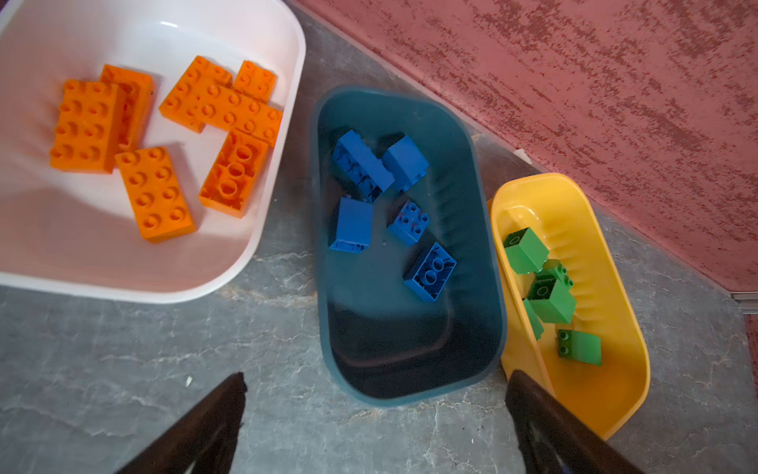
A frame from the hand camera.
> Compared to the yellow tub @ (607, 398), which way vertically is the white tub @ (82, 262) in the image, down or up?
Up
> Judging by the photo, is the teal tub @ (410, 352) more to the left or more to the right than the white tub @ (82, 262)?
Right
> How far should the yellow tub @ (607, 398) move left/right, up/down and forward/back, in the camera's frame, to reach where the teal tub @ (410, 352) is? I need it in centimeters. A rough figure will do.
Left 22 cm; up 6 cm; back 3 cm
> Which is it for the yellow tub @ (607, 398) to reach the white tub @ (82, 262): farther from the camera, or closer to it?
Closer
